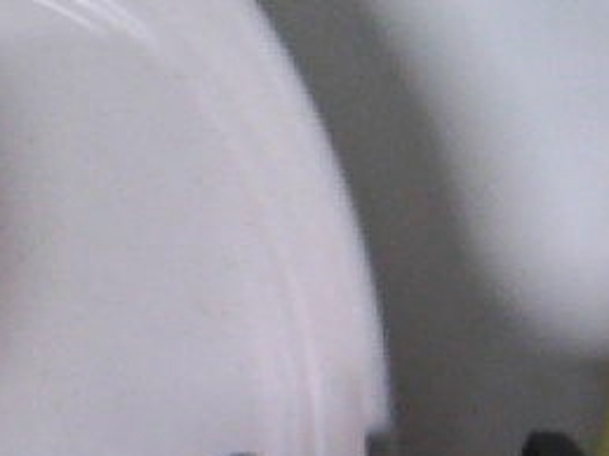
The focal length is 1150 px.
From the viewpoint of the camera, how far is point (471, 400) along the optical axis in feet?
0.487

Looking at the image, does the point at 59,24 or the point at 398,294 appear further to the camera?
the point at 59,24

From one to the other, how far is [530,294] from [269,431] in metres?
0.041

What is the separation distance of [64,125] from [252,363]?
4.9cm

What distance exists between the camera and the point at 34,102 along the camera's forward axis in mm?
183

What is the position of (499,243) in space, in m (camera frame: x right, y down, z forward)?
(0.025, 0.002, 0.150)

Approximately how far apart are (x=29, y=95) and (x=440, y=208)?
70 millimetres

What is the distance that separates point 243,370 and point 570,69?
0.061m

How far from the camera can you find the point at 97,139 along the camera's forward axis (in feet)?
0.583

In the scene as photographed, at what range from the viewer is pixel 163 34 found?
17.5 centimetres

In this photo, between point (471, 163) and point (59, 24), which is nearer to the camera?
point (471, 163)

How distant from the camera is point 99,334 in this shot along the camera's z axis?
0.567 feet

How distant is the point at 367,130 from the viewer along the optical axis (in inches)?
6.28

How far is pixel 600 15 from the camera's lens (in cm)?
14.8

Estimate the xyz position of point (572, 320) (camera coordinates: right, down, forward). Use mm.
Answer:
(34, 12, 145)

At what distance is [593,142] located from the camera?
0.146 metres

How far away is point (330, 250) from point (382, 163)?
0.55 inches

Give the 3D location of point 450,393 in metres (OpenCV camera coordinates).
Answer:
(0.019, 0.022, 0.150)

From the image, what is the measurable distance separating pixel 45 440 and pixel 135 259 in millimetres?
30

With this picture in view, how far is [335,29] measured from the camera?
16.4 centimetres
